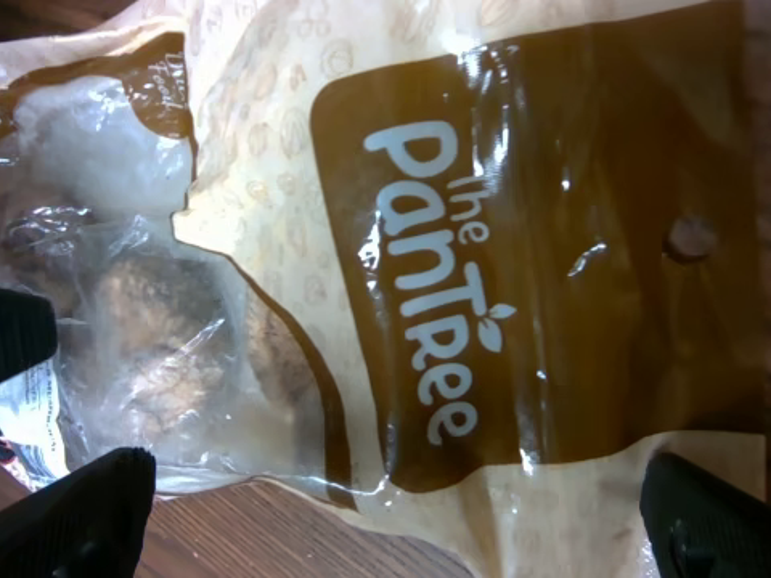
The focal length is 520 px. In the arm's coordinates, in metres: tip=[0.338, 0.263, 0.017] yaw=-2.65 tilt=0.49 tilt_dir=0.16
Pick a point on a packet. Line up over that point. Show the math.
Packet: at (471, 201)
Where the gripper would land: (427, 444)
Offset right in the image ≈ 0.005 m
Offset up in the image ≈ 0.048 m
Image right, in the arm's axes = (cos(yaw), sin(yaw)) = (cos(-2.65), sin(-2.65)) = (-0.882, -0.472)
Image up, in the arm's axes = (-sin(yaw), cos(yaw)) = (0.472, -0.882)
Move = offset right · image right + offset up · image up = 0.005 · (-0.882, -0.472) + 0.048 · (0.472, -0.882) = (0.018, -0.045) m
Target = tip + move = (0.338, 0.263) + (0.018, -0.045) = (0.356, 0.218) m
Length of the move = √(0.018² + (-0.045)²) = 0.048 m
Lined up to begin with (within 0.02 m)? 0.048 ≥ 0.02, so no
